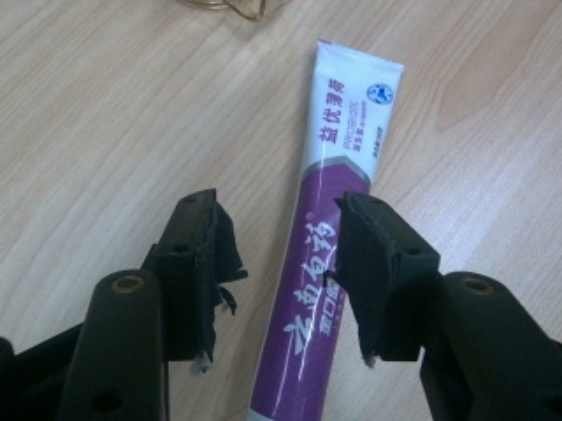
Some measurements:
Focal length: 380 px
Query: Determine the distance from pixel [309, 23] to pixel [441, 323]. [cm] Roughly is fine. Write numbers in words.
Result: Eighteen centimetres.
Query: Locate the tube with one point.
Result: [338, 139]
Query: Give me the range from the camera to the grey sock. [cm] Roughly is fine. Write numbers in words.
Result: Grey sock not visible.
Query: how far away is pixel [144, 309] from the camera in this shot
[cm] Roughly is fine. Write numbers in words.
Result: Six centimetres.
